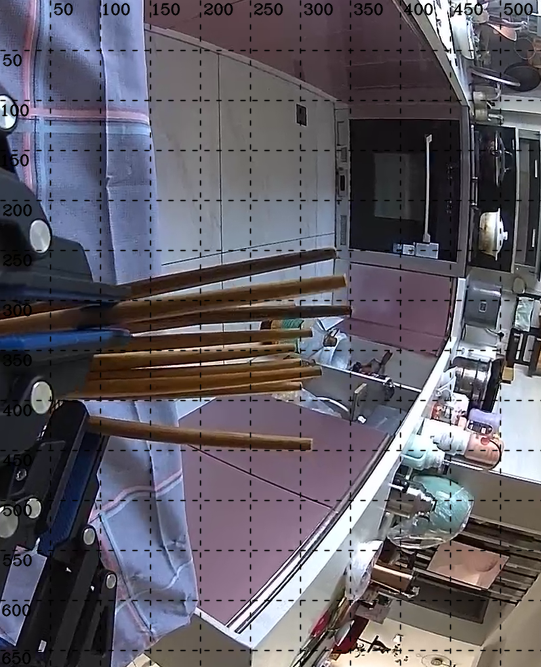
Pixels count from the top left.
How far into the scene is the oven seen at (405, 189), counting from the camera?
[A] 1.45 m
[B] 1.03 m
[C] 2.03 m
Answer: C
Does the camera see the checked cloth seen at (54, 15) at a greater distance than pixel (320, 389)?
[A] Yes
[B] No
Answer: B
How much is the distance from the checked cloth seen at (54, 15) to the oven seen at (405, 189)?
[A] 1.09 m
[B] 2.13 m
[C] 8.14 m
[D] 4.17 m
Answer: B
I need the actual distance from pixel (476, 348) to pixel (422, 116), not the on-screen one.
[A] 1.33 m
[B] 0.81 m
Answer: A
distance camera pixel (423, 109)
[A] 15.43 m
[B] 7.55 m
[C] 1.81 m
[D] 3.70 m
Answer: C
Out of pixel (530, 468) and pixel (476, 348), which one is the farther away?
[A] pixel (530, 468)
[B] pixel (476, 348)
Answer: B
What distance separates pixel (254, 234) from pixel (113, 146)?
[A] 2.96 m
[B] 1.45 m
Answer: B
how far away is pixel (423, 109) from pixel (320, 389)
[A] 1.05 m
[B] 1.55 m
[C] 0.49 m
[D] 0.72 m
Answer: B
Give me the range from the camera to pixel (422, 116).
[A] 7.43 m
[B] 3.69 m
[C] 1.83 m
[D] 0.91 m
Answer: C
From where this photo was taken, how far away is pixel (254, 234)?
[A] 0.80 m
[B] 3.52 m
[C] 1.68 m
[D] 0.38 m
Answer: C
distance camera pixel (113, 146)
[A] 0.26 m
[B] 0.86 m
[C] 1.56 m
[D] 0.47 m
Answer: A
